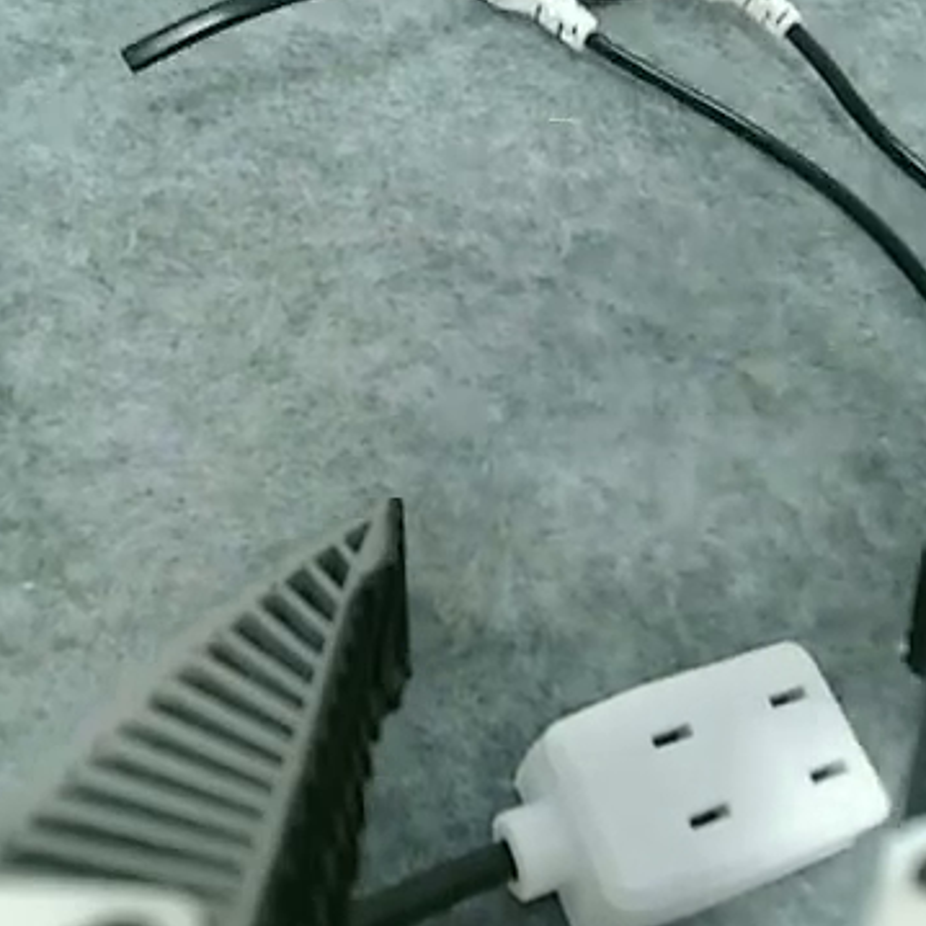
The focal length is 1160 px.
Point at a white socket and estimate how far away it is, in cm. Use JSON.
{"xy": [697, 782], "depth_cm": 16.8}
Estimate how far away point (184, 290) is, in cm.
22.5
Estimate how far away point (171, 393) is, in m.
0.209
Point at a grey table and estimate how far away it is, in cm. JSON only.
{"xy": [94, 230], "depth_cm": 22.8}
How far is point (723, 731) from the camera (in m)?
0.175
